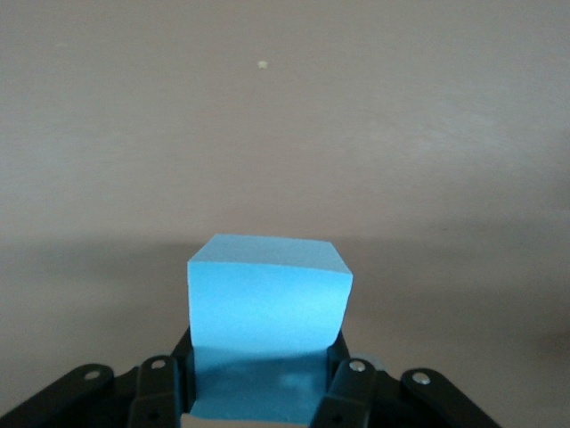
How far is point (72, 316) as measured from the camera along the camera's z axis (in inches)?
10.61

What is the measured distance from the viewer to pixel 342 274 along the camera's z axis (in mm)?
119

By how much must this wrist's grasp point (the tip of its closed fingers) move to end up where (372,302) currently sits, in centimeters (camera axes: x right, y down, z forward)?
(8.3, 1.1, 13.3)

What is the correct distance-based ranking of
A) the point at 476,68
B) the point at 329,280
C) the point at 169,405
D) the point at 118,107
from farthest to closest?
the point at 476,68 → the point at 118,107 → the point at 329,280 → the point at 169,405

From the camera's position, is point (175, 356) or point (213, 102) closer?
point (175, 356)

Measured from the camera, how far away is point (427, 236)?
0.295 meters

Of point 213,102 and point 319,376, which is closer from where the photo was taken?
point 319,376

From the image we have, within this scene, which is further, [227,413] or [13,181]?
[13,181]

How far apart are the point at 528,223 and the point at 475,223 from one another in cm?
4.8

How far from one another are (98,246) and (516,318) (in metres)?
0.358

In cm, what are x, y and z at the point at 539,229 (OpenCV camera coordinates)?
(21.9, 1.0, 29.8)

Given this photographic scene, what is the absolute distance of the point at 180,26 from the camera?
0.260 metres

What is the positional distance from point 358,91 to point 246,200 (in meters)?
0.129

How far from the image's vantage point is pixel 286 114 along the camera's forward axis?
0.281 meters

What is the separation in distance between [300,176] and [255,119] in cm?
5.9

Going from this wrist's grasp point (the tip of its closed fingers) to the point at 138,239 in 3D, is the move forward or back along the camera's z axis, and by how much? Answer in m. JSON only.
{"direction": "forward", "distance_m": 0.103}

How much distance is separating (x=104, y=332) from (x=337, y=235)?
0.662 feet

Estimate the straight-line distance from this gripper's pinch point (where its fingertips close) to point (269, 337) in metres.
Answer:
0.047

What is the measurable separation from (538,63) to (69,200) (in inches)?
15.61

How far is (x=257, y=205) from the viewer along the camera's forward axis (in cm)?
28.4

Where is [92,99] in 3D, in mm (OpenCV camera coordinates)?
(-148, -90, 259)

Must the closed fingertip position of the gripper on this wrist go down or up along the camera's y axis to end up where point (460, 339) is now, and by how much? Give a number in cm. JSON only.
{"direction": "down", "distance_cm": 4.5}

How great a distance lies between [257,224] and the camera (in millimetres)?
285

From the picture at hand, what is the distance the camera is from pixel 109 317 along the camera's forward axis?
0.886 ft

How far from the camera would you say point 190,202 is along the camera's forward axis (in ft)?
0.874

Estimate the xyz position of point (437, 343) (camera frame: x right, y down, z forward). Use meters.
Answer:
(0.132, 0.111, 0.302)

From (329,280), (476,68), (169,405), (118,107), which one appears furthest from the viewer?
(476,68)
